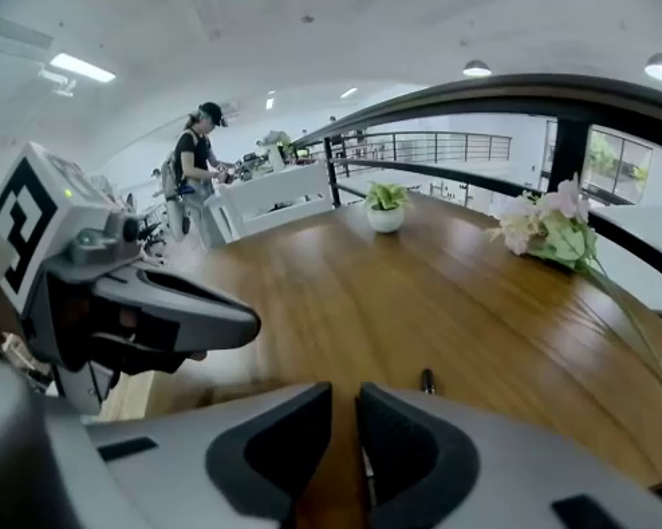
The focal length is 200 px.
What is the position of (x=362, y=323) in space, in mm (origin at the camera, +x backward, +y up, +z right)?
(-187, -57, 30)

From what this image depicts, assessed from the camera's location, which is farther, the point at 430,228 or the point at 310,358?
the point at 430,228

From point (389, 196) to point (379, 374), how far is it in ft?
0.877

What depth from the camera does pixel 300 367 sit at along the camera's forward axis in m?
0.159

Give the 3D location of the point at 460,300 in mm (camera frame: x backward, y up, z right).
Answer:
(-183, -36, 134)

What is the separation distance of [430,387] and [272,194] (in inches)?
26.42

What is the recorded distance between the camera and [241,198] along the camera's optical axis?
620 millimetres

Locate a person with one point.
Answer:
(193, 158)

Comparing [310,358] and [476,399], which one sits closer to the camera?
[476,399]

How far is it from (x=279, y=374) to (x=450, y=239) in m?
0.302

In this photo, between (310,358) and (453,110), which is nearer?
(310,358)

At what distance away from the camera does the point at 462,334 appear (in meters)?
0.150

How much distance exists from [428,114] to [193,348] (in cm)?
68.9

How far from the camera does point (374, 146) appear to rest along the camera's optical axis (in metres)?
4.329

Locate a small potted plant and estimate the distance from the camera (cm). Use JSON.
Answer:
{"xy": [385, 212], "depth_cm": 31.6}

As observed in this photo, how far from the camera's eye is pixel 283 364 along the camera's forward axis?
0.164 m

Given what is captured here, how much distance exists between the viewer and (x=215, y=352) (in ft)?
0.620

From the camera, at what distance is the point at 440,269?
230mm

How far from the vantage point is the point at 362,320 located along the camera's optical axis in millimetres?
190
